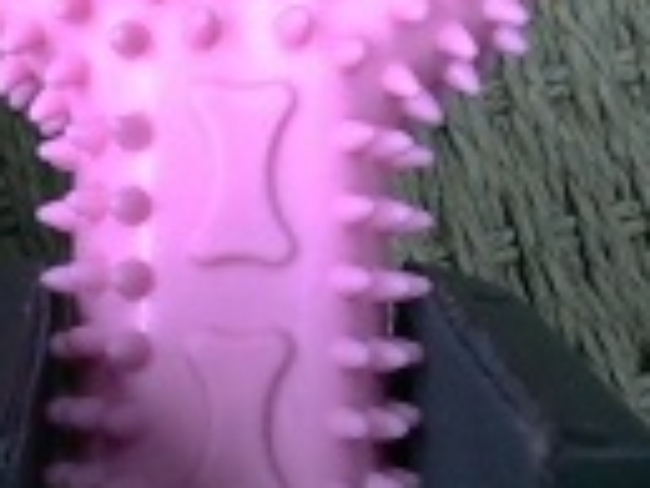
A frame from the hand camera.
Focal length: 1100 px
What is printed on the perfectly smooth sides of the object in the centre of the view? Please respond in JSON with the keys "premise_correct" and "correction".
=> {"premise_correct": false, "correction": "The sides of the central object are not smooth; they are covered with rows of small protruding spikes."}
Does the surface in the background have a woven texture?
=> Yes, it does.
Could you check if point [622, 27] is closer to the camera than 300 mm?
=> yes
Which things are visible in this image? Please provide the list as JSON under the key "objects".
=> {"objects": ["pink spiked toy with raised outlines on its surface", "woven-textured surface", "dark gripper fingers"]}
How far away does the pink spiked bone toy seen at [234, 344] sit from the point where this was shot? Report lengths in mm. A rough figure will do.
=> That's 76 mm.
